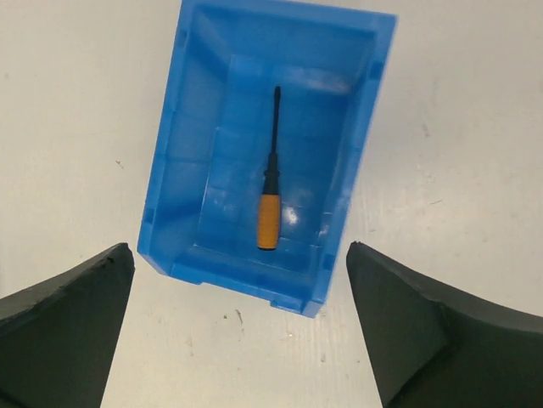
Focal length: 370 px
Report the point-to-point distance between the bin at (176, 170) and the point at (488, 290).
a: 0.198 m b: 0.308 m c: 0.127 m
b: 0.308 m
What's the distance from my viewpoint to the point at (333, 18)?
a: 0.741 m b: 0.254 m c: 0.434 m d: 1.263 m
b: 0.254 m
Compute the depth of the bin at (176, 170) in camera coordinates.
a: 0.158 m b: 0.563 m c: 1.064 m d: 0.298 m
d: 0.298 m
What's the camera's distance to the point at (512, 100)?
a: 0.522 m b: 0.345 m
b: 0.345 m
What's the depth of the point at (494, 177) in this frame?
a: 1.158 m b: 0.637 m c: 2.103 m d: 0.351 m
d: 0.351 m
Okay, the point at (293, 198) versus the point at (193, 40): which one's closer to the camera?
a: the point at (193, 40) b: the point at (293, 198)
a: the point at (193, 40)
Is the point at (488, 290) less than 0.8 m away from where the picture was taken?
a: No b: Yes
b: Yes
